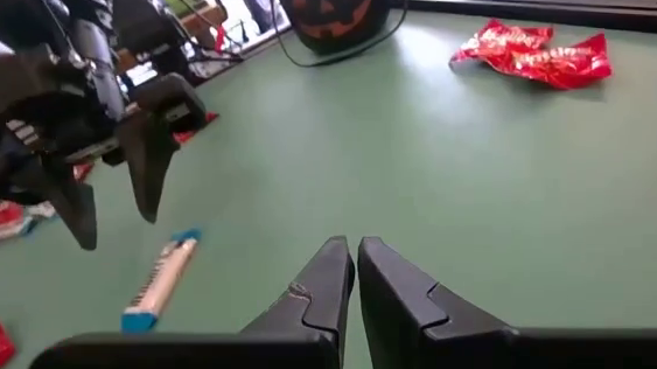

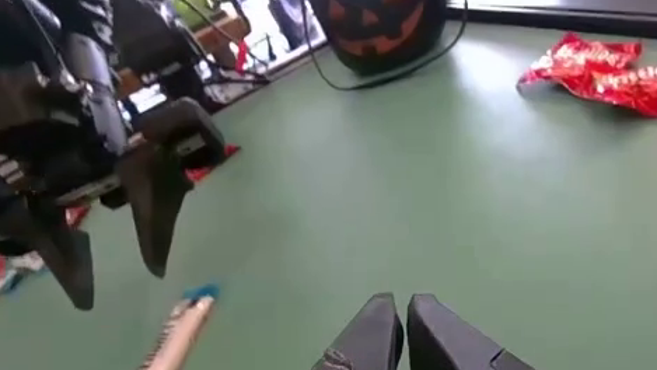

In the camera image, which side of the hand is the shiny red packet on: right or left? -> right
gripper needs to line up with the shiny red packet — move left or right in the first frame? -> right
